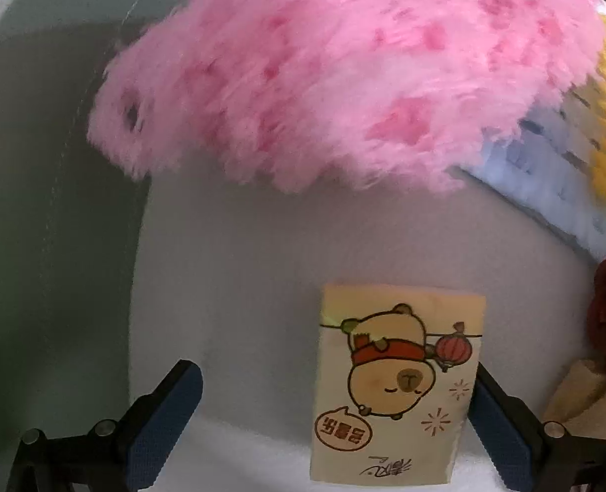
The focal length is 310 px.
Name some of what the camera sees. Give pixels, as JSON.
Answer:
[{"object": "fluffy pink plush", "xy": [350, 64]}, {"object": "pale blue cloth", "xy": [554, 174]}, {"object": "cartoon bear", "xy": [397, 385]}, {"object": "white felt mat", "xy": [236, 253]}]

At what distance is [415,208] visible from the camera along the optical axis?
9.8 centimetres

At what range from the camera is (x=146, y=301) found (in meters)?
0.112

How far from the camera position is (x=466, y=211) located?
3.74 inches

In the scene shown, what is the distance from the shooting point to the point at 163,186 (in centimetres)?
11.3

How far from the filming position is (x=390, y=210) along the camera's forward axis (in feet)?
0.326

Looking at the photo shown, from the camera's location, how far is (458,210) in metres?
0.096
